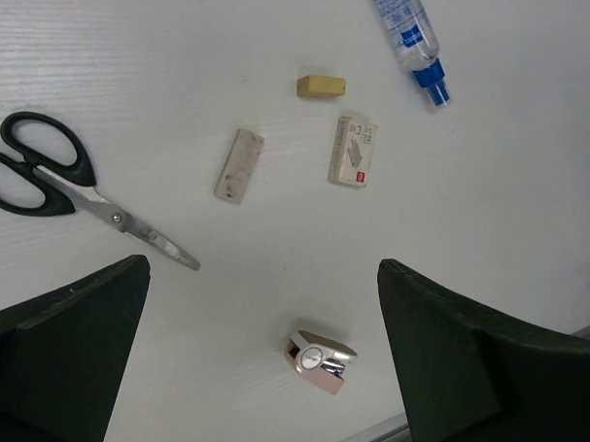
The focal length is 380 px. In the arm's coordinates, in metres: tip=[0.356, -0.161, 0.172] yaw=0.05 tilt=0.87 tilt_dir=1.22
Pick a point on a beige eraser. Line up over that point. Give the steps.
Beige eraser: pixel (238, 166)
Going straight down, the gripper lands at: (184, 224)
Error right in the image: about 0.038 m
Error up in the image: about 0.043 m
Image right, in the arm's axes = (cos(yaw), sin(yaw)) = (cos(0.05), sin(0.05)) = (0.999, 0.050)
Image up, in the arm's axes = (-sin(yaw), cos(yaw)) = (-0.050, 0.999)
Move = error right * image right + error up * image up = 0.038 * (0.999, 0.050) + 0.043 * (-0.050, 0.999) = (0.036, 0.045) m
Target = tip + move = (0.356, -0.161) + (0.036, 0.045) = (0.392, -0.116) m
Length of the move = sqrt(0.036^2 + 0.045^2) = 0.058 m
Already lined up (within 0.02 m)? 0.058 >= 0.02, so no
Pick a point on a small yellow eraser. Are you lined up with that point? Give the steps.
Small yellow eraser: pixel (320, 85)
Going straight down, the gripper lands at: (184, 224)
Error right in the image: about 0.097 m
Error up in the image: about 0.104 m
Image right, in the arm's axes = (cos(yaw), sin(yaw)) = (cos(0.05), sin(0.05)) = (0.999, 0.050)
Image up, in the arm's axes = (-sin(yaw), cos(yaw)) = (-0.050, 0.999)
Move = error right * image right + error up * image up = 0.097 * (0.999, 0.050) + 0.104 * (-0.050, 0.999) = (0.092, 0.109) m
Target = tip + move = (0.356, -0.161) + (0.092, 0.109) = (0.448, -0.052) m
Length of the move = sqrt(0.092^2 + 0.109^2) = 0.143 m
Lined up (within 0.02 m)? 0.143 >= 0.02, so no
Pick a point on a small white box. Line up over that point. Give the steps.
Small white box: pixel (354, 152)
Going straight down, the gripper lands at: (184, 224)
Error right in the image: about 0.134 m
Error up in the image: about 0.057 m
Image right, in the arm's axes = (cos(yaw), sin(yaw)) = (cos(0.05), sin(0.05)) = (0.999, 0.050)
Image up, in the arm's axes = (-sin(yaw), cos(yaw)) = (-0.050, 0.999)
Move = error right * image right + error up * image up = 0.134 * (0.999, 0.050) + 0.057 * (-0.050, 0.999) = (0.131, 0.064) m
Target = tip + move = (0.356, -0.161) + (0.131, 0.064) = (0.487, -0.097) m
Length of the move = sqrt(0.131^2 + 0.064^2) = 0.146 m
Already lined up (within 0.02 m)? 0.146 >= 0.02, so no
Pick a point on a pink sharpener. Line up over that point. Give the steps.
Pink sharpener: pixel (320, 359)
Going straight down, the gripper lands at: (184, 224)
Error right in the image: about 0.106 m
Error up in the image: about -0.116 m
Image right, in the arm's axes = (cos(yaw), sin(yaw)) = (cos(0.05), sin(0.05)) = (0.999, 0.050)
Image up, in the arm's axes = (-sin(yaw), cos(yaw)) = (-0.050, 0.999)
Move = error right * image right + error up * image up = 0.106 * (0.999, 0.050) + (-0.116) * (-0.050, 0.999) = (0.112, -0.111) m
Target = tip + move = (0.356, -0.161) + (0.112, -0.111) = (0.468, -0.272) m
Length of the move = sqrt(0.112^2 + (-0.111)^2) = 0.158 m
Already lined up (within 0.02 m)? 0.158 >= 0.02, so no
